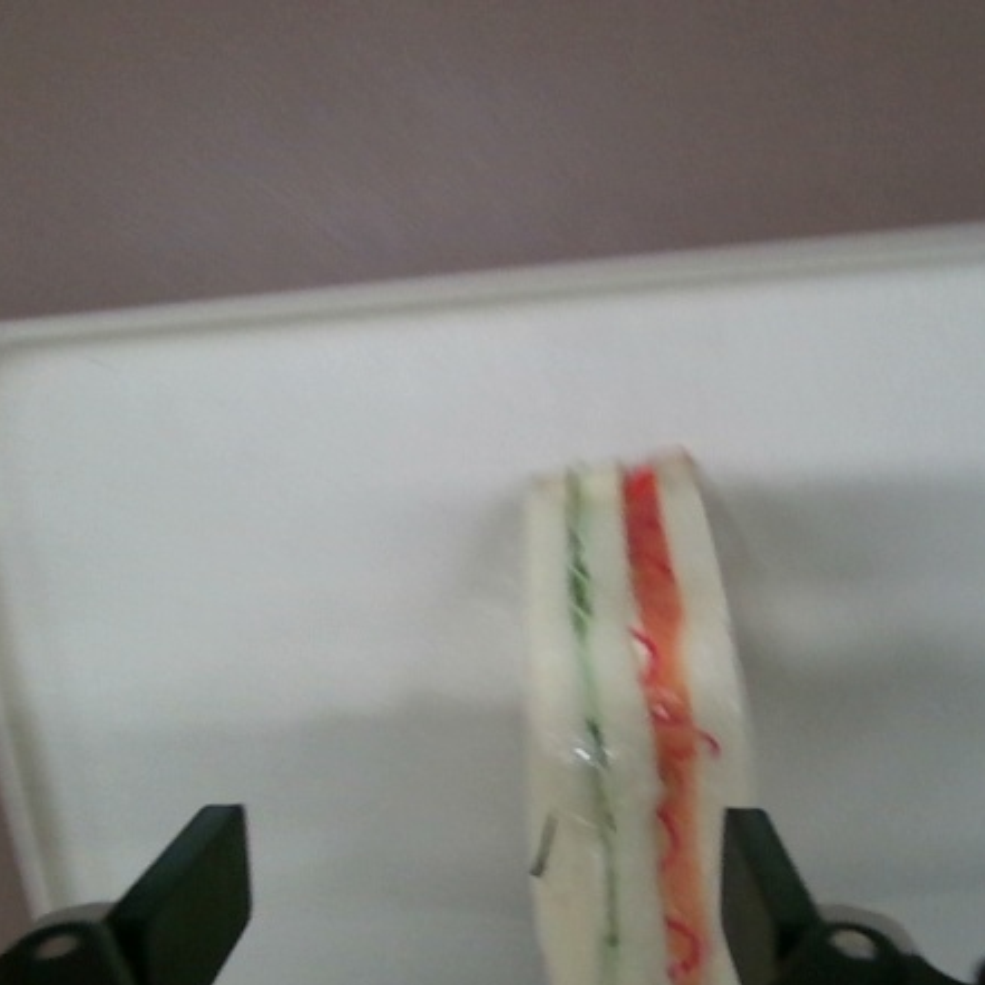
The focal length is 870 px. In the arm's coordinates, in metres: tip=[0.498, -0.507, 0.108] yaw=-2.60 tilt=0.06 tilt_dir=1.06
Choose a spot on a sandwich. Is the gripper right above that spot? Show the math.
Sandwich: at (633, 762)
Where the gripper would land: (515, 722)
Gap right in the picture ≈ 0.027 m
Gap up in the picture ≈ -0.005 m
Picture right, in the arm's axes = (cos(yaw), sin(yaw)) = (cos(-2.60), sin(-2.60)) = (-0.857, -0.516)
Picture up, in the arm's axes = (-sin(yaw), cos(yaw)) = (0.516, -0.857)
Move = gap right × picture right + gap up × picture up = 0.027 × (-0.857, -0.516) + (-0.005) × (0.516, -0.857) = (-0.026, -0.010) m
New position = tip + move = (0.498, -0.507) + (-0.026, -0.010) = (0.472, -0.517) m
Distance to move = √((-0.026)² + (-0.010)²) = 0.028 m
Lined up (within 0.02 m)? 0.028 ≥ 0.02, so no
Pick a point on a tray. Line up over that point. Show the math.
Tray: at (237, 581)
Where the gripper would land: (515, 722)
Gap right in the picture ≈ -0.090 m
Gap up in the picture ≈ 0.023 m
Picture right, in the arm's axes = (cos(yaw), sin(yaw)) = (cos(-2.60), sin(-2.60)) = (-0.857, -0.516)
Picture up, in the arm's axes = (-sin(yaw), cos(yaw)) = (0.516, -0.857)
Move = gap right × picture right + gap up × picture up = -0.090 × (-0.857, -0.516) + 0.023 × (0.516, -0.857) = (0.089, 0.027) m
New position = tip + move = (0.498, -0.507) + (0.089, 0.027) = (0.587, -0.480) m
Distance to move = √(0.089² + 0.027²) = 0.093 m
Lined up before the move (within 0.02 m)? 0.093 ≥ 0.02, so no
